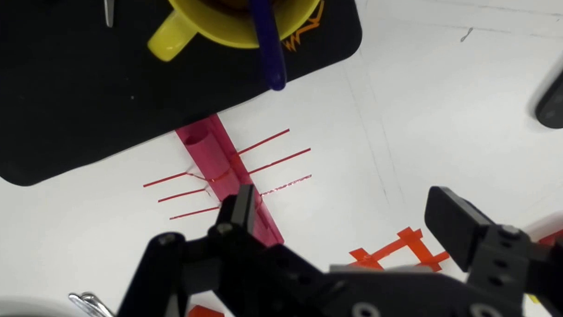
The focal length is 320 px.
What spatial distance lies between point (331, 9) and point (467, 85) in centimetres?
15.0

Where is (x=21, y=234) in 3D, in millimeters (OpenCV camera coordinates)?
(-298, 87, 360)

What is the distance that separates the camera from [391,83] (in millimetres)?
288

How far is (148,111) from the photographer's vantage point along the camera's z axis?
28.1 cm

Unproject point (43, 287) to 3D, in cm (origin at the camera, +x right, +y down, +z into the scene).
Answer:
(-31.5, 17.1, 41.5)

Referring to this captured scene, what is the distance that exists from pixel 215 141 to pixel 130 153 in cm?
9.0

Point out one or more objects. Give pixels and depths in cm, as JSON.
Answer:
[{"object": "black remote", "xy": [559, 102], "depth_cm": 30.3}, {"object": "pink tube", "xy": [210, 154], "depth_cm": 28.8}, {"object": "pen", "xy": [268, 50], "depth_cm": 14.5}, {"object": "yellow-lined mug", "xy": [217, 33], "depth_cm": 16.6}, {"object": "white table", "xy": [50, 250], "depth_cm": 37.7}, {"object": "black mat", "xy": [69, 97], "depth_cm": 26.9}]

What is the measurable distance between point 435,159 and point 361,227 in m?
0.119

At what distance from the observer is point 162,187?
1.102 ft

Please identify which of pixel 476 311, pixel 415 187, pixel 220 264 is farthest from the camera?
pixel 415 187

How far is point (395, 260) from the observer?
17.11 inches

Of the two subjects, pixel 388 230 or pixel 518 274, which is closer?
pixel 518 274

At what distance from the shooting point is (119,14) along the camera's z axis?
0.236 m

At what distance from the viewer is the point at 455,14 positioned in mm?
259

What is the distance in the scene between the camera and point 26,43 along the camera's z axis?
0.795 feet

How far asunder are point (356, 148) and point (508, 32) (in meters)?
0.161

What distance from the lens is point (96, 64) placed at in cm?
25.5

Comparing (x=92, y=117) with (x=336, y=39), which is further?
(x=92, y=117)
